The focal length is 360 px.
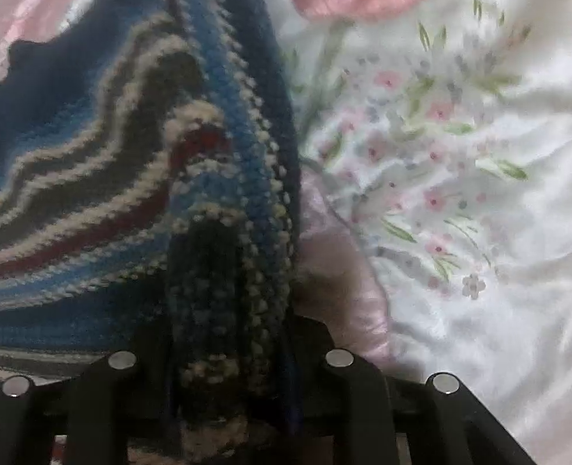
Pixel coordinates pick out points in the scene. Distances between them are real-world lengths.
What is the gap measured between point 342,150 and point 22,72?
0.220 metres

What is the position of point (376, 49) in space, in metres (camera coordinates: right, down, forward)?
(0.033, -0.060, 0.106)

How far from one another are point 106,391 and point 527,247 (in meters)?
0.112

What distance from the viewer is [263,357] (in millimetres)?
89

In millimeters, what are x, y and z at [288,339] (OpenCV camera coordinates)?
(1, 28, 90)

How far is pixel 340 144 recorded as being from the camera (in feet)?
0.356

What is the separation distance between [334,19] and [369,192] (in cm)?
6.5

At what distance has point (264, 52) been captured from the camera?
0.353 ft

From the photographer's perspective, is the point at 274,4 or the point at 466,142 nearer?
the point at 466,142

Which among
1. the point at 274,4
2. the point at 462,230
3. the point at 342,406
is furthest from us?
the point at 274,4

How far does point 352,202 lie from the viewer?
105 millimetres

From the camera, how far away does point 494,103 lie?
0.298 ft

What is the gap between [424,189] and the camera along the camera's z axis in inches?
3.85

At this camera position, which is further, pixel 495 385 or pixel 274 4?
pixel 274 4

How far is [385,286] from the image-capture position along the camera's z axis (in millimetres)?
100

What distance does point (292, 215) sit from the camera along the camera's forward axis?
101 millimetres

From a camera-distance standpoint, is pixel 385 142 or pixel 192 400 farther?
pixel 385 142

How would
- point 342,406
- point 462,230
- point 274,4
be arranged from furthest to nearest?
point 274,4 > point 462,230 > point 342,406

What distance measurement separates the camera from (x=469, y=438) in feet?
0.196

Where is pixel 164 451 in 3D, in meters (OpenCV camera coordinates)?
(-0.038, 0.077, 0.101)

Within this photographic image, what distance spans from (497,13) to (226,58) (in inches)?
3.81
